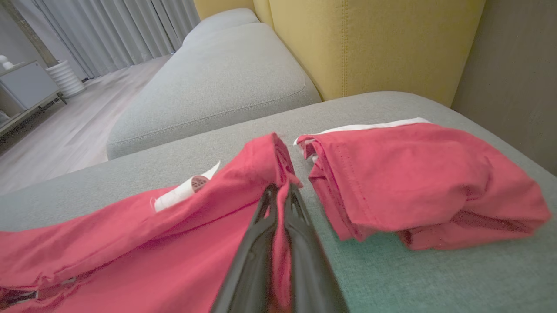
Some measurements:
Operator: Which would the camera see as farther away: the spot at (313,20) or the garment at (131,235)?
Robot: The spot at (313,20).
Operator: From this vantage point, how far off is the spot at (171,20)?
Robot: 2.769 m.
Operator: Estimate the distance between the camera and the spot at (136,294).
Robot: 0.140 m.
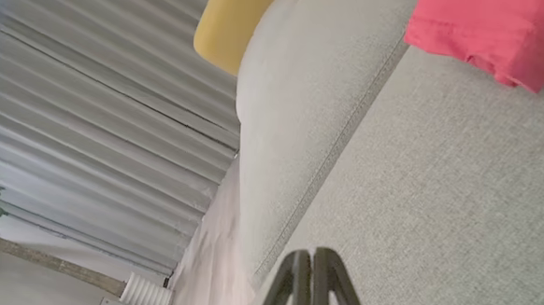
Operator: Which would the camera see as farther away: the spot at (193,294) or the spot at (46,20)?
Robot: The spot at (46,20).
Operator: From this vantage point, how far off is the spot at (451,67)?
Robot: 0.305 m.
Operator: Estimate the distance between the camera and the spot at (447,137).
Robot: 0.260 m.
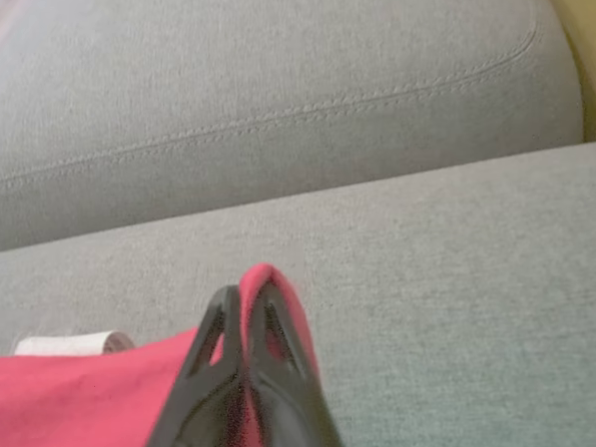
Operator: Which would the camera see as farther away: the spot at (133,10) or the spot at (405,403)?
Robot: The spot at (133,10).
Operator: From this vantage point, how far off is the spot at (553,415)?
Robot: 0.148 m.
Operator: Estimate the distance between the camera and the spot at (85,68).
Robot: 0.408 m.
